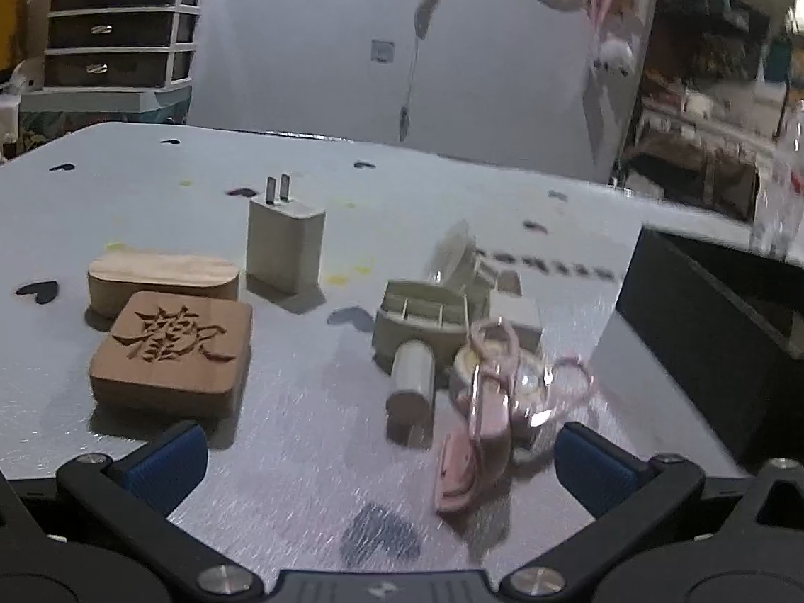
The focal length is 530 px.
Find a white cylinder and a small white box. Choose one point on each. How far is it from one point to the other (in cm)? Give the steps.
White cylinder: at (411, 375), depth ≈ 23.0 cm
Small white box: at (285, 232), depth ≈ 29.9 cm
Gap across the image ≈ 9.9 cm
Depth gap = 29.9 − 23.0 = 6.9 cm
Distance = √(gap across the image² + depth gap²) = √(9.9² + 6.9²) = 12.1 cm
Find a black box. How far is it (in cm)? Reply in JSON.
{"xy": [778, 360], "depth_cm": 19.8}
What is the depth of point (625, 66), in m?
1.11
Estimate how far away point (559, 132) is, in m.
1.24
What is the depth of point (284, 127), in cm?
124.0
